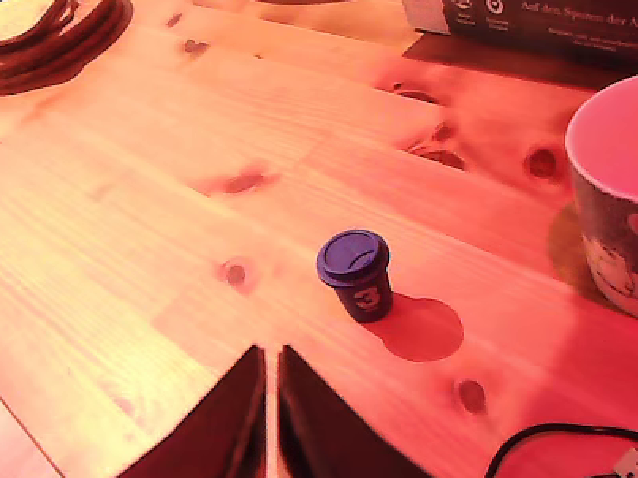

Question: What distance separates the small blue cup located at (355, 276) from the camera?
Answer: 35.1 centimeters, roughly.

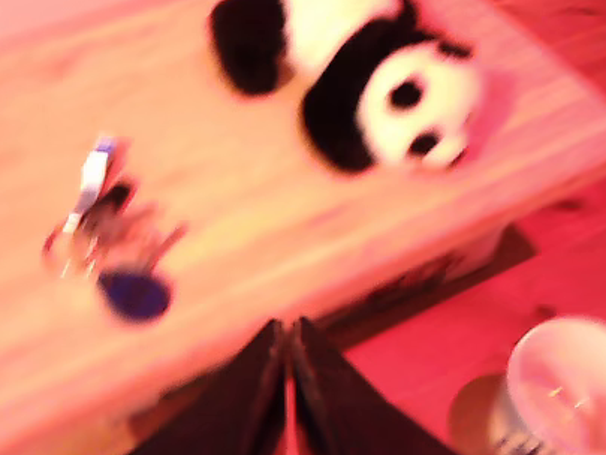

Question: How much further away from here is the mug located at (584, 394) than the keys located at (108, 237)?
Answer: 6.3 centimeters more distance.

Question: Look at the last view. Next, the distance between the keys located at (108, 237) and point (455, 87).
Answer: Approximately 21.1 centimeters.

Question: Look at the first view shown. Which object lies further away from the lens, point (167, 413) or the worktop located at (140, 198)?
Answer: That would be the worktop located at (140, 198).

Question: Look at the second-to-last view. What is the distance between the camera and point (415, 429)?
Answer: 33.3 centimeters.

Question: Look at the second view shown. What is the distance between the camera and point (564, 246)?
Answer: Point (564, 246) sits about 55.1 centimeters away.

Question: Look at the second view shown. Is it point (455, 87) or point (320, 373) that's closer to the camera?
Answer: That's point (320, 373).

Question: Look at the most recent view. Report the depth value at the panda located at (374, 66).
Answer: 38.3 centimeters.

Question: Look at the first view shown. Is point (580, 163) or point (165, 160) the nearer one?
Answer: Point (580, 163) is nearer the lens.

